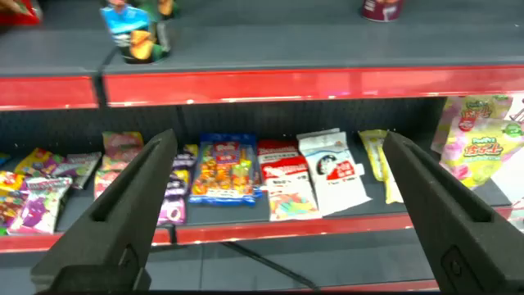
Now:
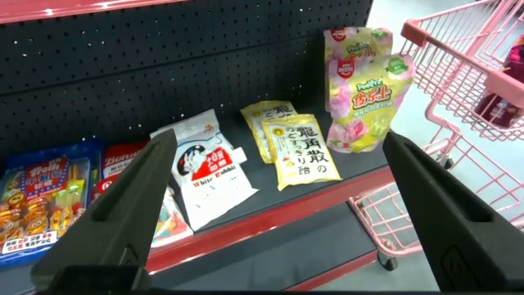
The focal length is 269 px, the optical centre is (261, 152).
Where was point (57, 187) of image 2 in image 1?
[234, 161]
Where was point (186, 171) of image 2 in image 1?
[322, 172]
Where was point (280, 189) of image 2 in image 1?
[387, 203]
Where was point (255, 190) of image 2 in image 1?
[369, 198]
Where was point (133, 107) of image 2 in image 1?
[286, 116]
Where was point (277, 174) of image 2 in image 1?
[387, 191]
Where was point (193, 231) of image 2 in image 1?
[322, 215]
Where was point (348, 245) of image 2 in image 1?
[417, 266]
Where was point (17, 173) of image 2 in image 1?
[208, 146]
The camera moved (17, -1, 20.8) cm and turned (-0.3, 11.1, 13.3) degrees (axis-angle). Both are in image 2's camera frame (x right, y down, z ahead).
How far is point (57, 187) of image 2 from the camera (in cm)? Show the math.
Match in image 1: (234, 161)
Lens distortion: small
Corrected for the turn = (234, 161) rotated by (0.3, -11.1, -13.3) degrees = (183, 172)
Parallax in x = 183 - 57 = 126 px
Pixels from centre = 183 - 261 = -78 px
Depth = (focal length * move right - pixels from centre * move ahead) / parallax = (269 * 17 - (-78) * 20.8) / 126 = (4573 - (-1622.4)) / 126 = 6195.4 / 126 = 49.2 cm
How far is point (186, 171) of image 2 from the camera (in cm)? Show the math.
Match in image 1: (322, 172)
Lens distortion: small
Corrected for the turn = (322, 172) rotated by (0.3, -11.1, -13.3) degrees = (272, 162)
Parallax in x = 272 - 186 = 86 px
Pixels from centre = 272 - 261 = 11 px
Depth = (focal length * move right - pixels from centre * move ahead) / parallax = (269 * 17 - 11 * 20.8) / 86 = (4573 - 228.8) / 86 = 4344.2 / 86 = 50.5 cm
